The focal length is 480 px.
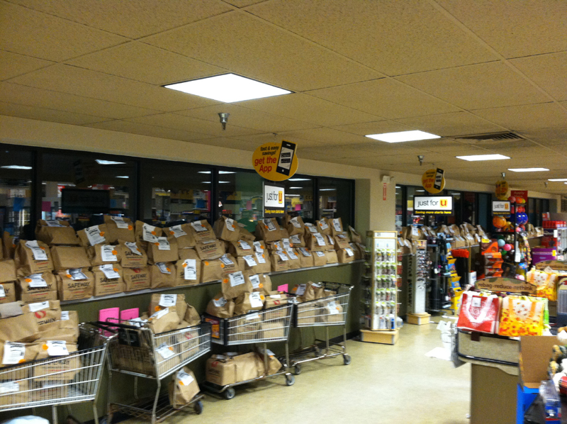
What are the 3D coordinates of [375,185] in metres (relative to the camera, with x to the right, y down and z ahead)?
(1.67, -0.48, 8.78)

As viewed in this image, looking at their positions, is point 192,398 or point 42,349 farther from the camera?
point 192,398

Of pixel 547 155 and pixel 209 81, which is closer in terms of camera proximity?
pixel 209 81

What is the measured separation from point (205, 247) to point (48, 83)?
267cm

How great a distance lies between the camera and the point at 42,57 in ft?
8.39

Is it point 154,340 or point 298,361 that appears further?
point 298,361

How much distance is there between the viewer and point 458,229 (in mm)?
11883

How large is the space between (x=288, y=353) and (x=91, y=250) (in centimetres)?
311

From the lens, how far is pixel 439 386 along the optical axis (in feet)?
18.2

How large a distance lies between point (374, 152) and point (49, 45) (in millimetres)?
4823

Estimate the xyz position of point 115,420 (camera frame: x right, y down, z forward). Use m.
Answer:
(-1.57, 1.94, 4.50)

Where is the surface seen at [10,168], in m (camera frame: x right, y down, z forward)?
(-2.46, -0.39, 4.34)

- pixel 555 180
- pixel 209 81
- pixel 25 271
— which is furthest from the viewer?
pixel 555 180

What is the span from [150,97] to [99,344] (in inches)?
80.2

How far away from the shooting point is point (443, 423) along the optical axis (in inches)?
178

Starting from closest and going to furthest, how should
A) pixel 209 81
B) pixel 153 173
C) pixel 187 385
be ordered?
pixel 209 81
pixel 187 385
pixel 153 173

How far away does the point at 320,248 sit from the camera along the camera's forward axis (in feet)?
22.9

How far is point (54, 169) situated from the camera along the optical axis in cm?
466

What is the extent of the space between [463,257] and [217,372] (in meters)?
7.63

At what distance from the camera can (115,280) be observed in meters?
4.49

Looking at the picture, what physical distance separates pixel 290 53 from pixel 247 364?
3747 mm

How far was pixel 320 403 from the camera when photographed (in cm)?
498

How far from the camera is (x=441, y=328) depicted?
3.98m
